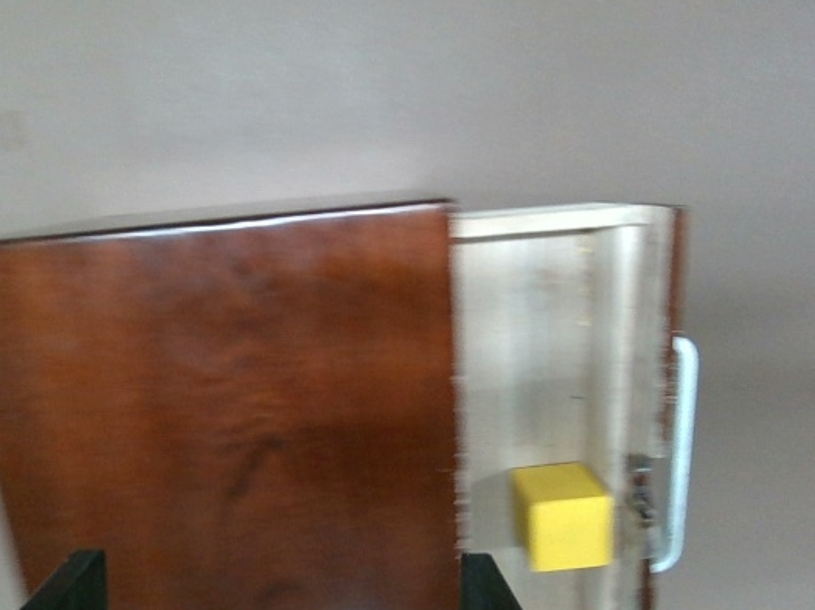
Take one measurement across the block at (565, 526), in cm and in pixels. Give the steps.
Physical span ≈ 6.5 cm
Endpoints: (559, 465), (570, 568)
Apparent span = sqrt((570 - 559)^2 + (568 - 465)^2) = 104 px
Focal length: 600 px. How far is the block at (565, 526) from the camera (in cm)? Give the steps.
Depth = focal length * physical span / apparent span = 600 * 6.5 / 104 = 37.5 cm
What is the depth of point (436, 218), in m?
0.28
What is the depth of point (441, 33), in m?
0.45
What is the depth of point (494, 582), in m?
0.13
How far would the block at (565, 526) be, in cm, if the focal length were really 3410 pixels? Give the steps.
Depth = focal length * physical span / apparent span = 3410 * 6.5 / 104 = 213.1 cm
